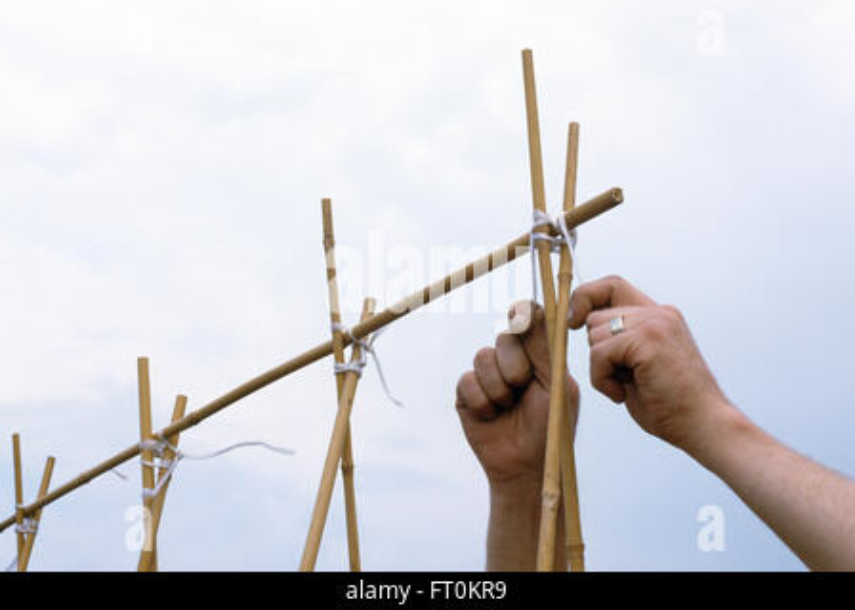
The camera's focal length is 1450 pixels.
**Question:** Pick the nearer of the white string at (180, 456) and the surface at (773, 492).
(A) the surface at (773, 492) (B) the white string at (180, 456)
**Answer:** A

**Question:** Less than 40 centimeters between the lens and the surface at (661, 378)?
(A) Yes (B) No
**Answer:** B

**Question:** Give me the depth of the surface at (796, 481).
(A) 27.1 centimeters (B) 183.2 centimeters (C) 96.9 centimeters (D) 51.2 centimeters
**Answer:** C

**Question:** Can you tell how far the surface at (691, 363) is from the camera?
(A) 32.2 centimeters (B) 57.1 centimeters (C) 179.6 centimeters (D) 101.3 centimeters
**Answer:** D

